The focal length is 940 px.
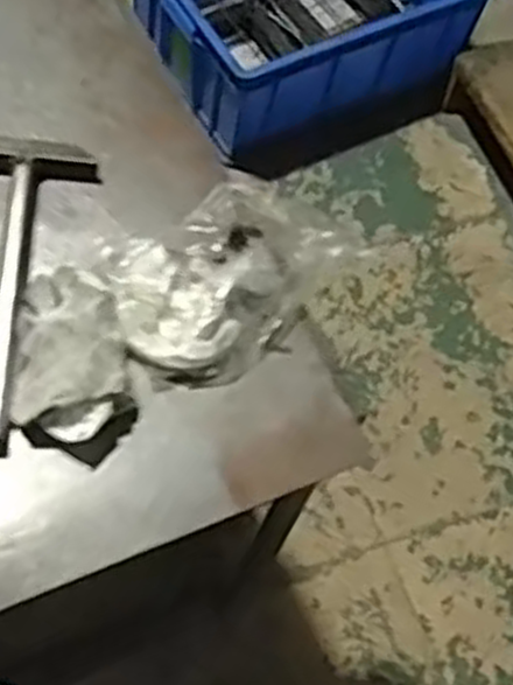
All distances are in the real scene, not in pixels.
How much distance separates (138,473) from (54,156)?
280mm

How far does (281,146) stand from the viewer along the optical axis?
5.620 ft

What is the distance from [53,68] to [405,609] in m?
0.913

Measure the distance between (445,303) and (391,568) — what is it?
480 millimetres

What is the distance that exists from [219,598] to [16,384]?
28.61 inches

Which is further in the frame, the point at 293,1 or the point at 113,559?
the point at 293,1

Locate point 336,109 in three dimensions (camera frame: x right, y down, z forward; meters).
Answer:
(0.141, -0.420, 1.730)

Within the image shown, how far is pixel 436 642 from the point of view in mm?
1351

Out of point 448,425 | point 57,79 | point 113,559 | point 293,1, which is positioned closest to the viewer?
point 113,559

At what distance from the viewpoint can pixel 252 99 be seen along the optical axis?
161.8 cm

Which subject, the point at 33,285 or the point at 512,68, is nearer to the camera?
the point at 33,285

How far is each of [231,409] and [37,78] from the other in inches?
14.77

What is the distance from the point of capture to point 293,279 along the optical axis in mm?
766

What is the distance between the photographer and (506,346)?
161.7 cm

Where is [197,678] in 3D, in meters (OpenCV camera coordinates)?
(-0.081, 0.462, 1.275)

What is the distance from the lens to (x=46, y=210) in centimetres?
76.2

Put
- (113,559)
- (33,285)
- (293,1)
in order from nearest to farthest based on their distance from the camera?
(113,559) < (33,285) < (293,1)

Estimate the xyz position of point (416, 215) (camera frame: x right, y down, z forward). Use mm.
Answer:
(282, -226, 1723)

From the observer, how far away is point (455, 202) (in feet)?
5.739

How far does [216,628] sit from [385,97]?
1.015 m

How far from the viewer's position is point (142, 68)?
90.5cm

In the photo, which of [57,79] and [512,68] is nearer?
[57,79]

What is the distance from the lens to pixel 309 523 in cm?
140.7
